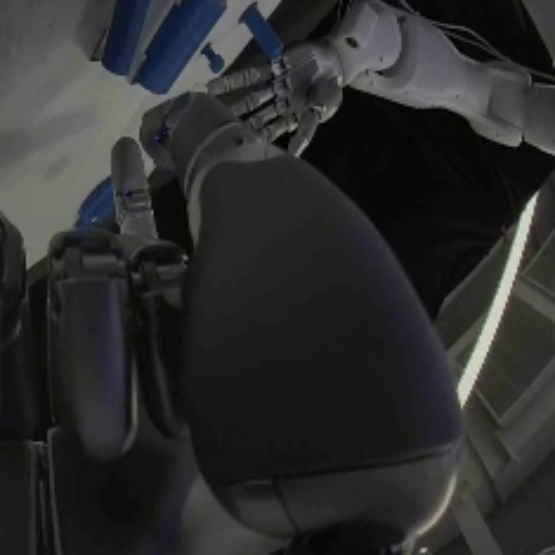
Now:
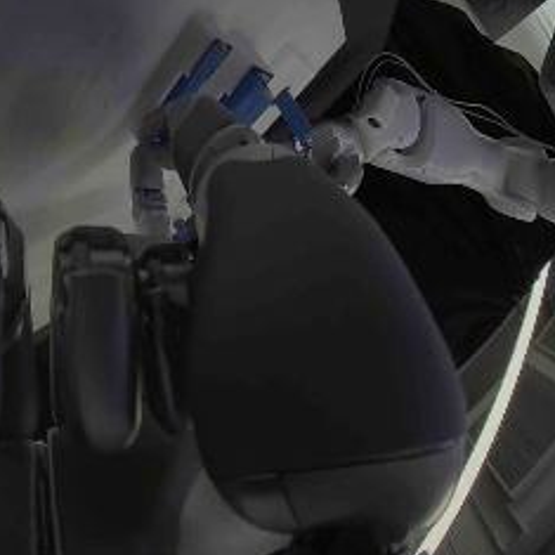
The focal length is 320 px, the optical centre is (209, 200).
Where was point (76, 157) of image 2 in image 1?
[28, 81]
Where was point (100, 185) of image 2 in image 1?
[57, 113]
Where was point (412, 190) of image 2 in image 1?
[393, 113]
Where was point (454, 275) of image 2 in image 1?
[440, 202]
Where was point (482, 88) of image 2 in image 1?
[469, 16]
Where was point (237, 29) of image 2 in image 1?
out of view
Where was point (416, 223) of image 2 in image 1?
[402, 150]
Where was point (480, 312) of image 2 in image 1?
[466, 240]
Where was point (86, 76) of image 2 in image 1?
out of view
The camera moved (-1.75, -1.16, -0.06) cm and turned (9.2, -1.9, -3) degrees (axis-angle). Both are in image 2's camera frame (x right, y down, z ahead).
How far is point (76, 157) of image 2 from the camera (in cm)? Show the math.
Match in image 1: (28, 81)
Lens distortion: too large to triangulate
Estimated depth ~ 15.3 cm
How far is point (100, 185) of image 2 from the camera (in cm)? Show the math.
Match in image 1: (57, 113)
Lens distortion: too large to triangulate
Estimated depth ~ 19.4 cm
